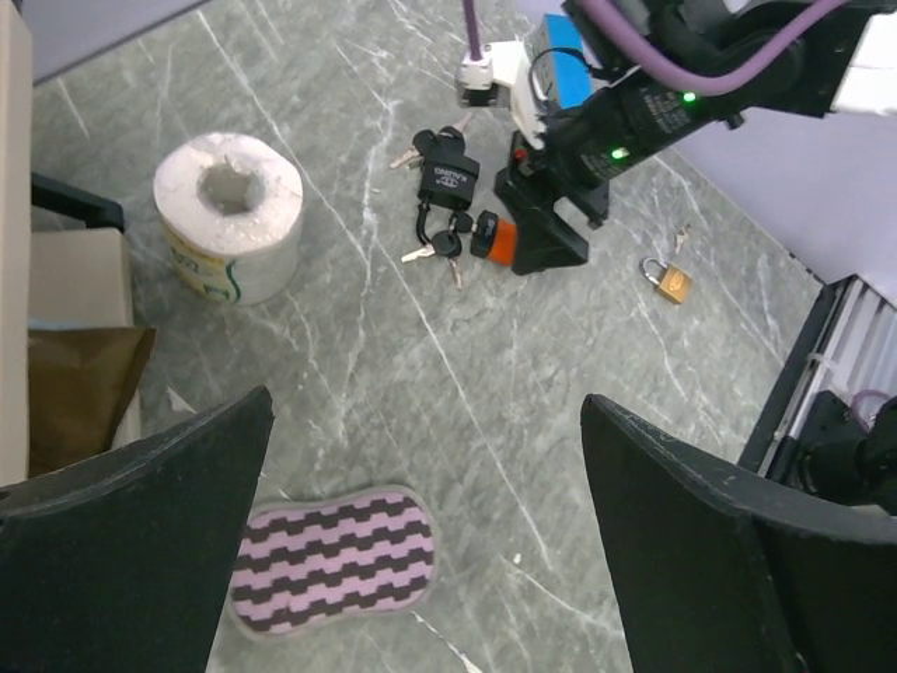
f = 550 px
The width of the paper roll is 89 mm.
Along the camera's viewing axis, the brass padlock is 591 mm out.
At full length, the paper roll measures close to 126 mm.
The camera sees the paper roll at a depth of 388 mm.
